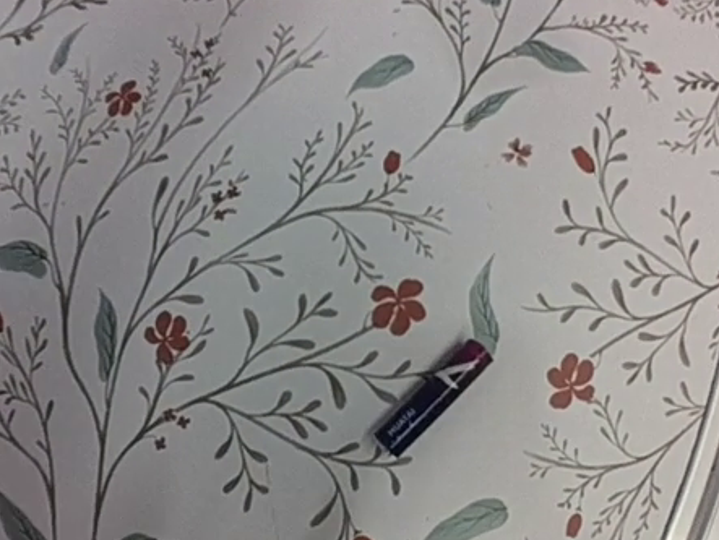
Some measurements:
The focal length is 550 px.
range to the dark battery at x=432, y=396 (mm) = 160
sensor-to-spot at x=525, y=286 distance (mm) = 177
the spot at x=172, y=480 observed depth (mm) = 159
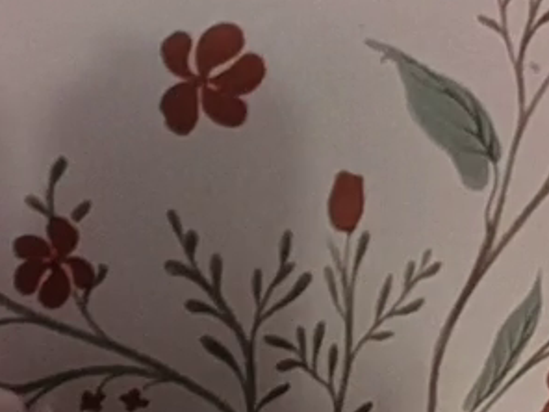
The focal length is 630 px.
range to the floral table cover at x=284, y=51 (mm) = 95
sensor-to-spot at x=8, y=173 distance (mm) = 86
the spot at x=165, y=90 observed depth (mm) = 91
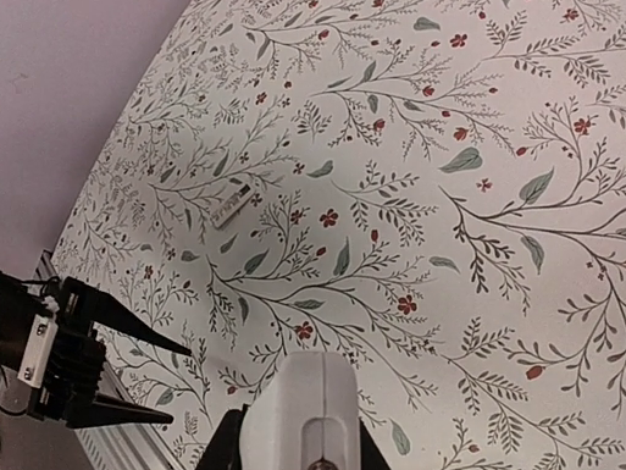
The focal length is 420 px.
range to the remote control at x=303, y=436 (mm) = 62
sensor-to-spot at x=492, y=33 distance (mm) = 315
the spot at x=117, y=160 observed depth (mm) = 644
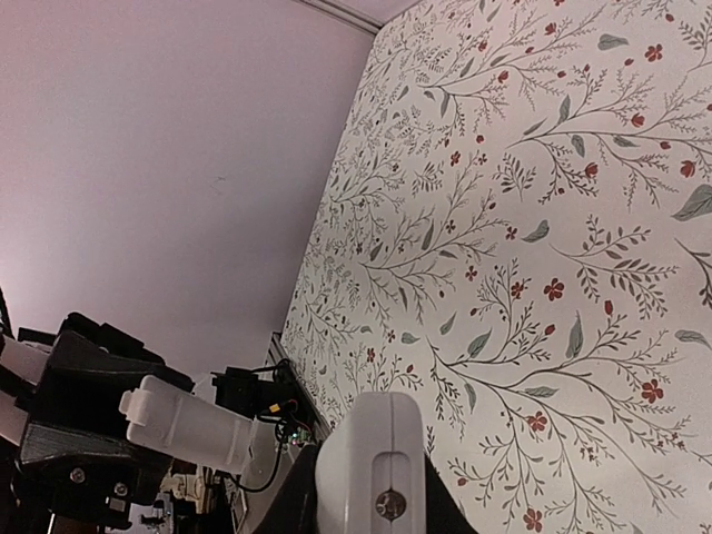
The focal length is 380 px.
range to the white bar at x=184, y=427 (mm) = 108
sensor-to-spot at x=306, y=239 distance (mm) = 812
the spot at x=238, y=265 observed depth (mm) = 762
